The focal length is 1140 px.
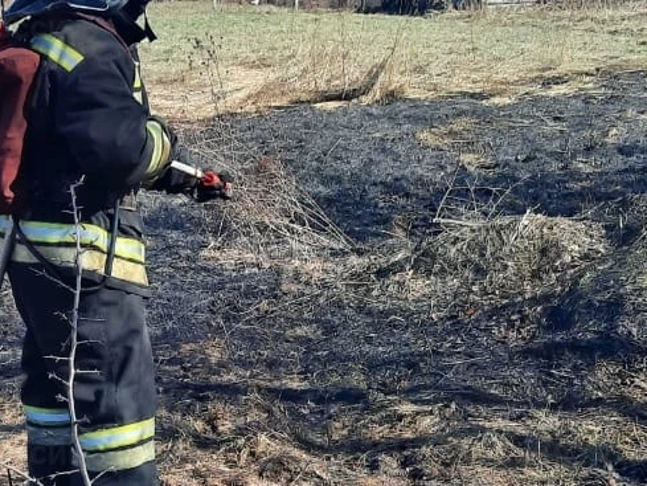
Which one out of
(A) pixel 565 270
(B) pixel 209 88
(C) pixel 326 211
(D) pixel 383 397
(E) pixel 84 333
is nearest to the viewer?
(E) pixel 84 333

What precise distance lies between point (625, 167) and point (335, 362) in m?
3.73

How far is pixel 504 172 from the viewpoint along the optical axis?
797 cm

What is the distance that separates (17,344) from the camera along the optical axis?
17.5 feet

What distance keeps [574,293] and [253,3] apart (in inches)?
1505

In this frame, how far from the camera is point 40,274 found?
10.5 feet

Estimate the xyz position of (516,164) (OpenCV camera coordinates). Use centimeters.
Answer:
(138, -56, 821)

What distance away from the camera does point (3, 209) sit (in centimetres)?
310

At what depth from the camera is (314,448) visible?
162 inches

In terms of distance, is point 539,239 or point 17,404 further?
point 539,239

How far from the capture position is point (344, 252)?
6.46 meters

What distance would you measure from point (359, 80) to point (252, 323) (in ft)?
25.4

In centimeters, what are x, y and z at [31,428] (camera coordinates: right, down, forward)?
(-87, 55, 335)

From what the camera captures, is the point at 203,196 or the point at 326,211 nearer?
the point at 203,196

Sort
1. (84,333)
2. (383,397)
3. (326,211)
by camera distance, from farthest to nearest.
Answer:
(326,211), (383,397), (84,333)

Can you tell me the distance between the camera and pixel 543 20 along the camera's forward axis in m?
28.9

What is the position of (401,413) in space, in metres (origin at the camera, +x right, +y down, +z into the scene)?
(0.30, 0.65, 4.36)

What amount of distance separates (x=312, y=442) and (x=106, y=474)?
3.66 ft

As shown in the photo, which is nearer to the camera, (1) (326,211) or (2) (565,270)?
(2) (565,270)

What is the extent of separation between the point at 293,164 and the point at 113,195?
17.8 ft

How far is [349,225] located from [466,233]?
112cm

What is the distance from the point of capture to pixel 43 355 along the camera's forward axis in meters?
3.28

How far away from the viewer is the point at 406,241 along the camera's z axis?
638 cm
